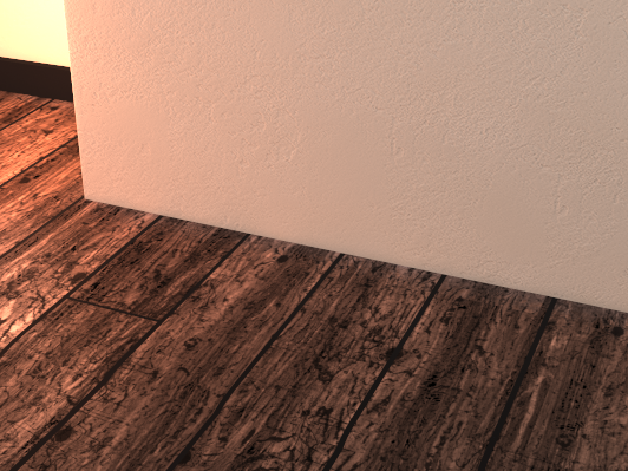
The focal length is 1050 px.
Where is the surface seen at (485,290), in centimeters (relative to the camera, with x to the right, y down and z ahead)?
(33, 11, 205)

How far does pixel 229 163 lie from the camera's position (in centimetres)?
216

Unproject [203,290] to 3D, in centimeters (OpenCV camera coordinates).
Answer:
(-21, 11, 202)

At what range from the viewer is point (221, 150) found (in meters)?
2.15

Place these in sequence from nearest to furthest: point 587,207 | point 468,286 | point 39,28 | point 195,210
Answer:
point 587,207 → point 468,286 → point 195,210 → point 39,28

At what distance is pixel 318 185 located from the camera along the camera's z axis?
2105 millimetres

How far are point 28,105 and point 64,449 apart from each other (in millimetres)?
1499

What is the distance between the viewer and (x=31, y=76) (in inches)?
114

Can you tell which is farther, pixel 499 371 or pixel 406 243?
pixel 406 243

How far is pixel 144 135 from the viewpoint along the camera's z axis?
2.20 m

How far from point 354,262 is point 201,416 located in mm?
570

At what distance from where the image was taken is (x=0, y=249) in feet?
7.04

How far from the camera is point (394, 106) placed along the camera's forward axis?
6.41 feet

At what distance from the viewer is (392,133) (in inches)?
78.1

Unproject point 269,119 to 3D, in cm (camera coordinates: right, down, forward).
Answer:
(-9, -23, 207)

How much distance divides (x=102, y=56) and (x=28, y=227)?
1.34 ft

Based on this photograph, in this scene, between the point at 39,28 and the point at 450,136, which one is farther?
the point at 39,28

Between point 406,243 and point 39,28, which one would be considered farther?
point 39,28

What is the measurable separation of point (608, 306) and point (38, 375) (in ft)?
3.45

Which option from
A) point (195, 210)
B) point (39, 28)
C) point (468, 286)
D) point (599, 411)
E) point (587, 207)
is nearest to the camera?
point (599, 411)

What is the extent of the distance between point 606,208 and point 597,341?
9.3 inches

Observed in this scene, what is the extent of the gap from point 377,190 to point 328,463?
0.64m

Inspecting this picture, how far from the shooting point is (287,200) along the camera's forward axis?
2150mm
